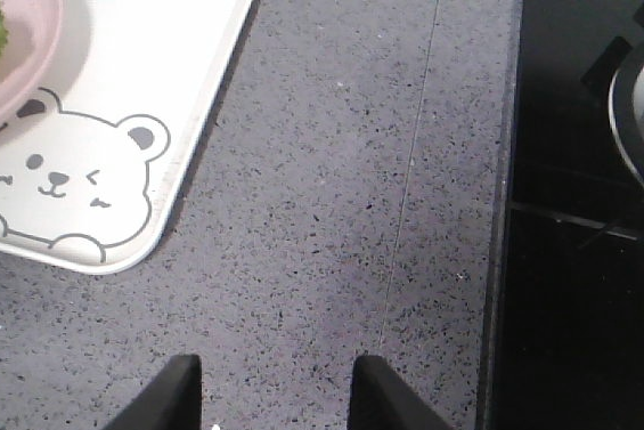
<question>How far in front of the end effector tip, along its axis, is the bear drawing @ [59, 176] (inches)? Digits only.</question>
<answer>9</answer>
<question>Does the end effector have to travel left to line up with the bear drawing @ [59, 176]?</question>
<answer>yes</answer>
